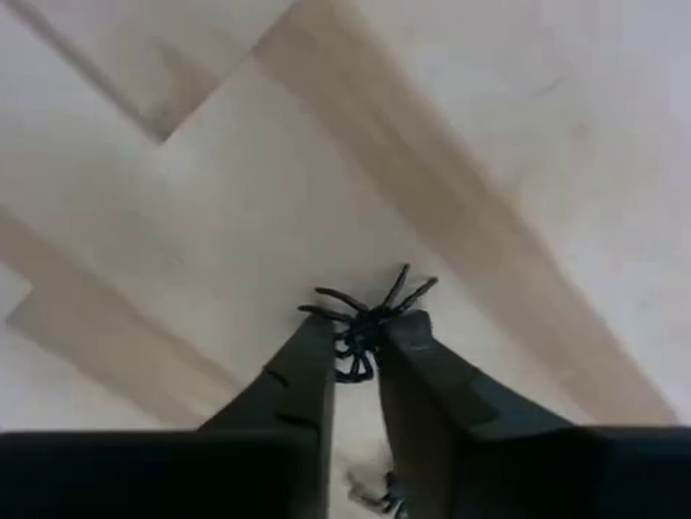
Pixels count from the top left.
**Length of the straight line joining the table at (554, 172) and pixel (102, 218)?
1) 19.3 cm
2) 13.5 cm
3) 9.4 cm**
3)

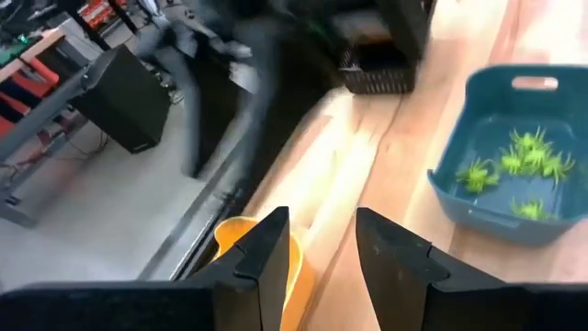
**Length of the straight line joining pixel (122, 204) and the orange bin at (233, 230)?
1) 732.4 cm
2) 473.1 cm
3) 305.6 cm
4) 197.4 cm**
4)

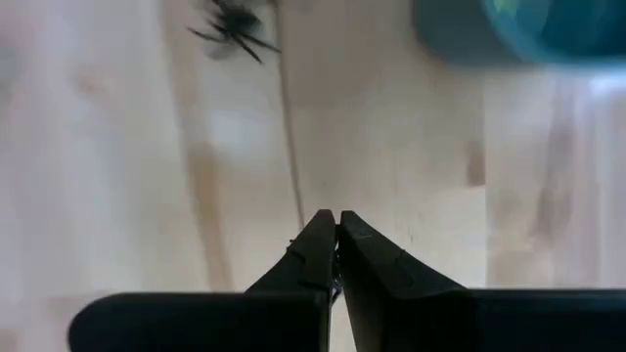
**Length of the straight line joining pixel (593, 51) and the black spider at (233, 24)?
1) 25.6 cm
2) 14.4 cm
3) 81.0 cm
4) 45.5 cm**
2)

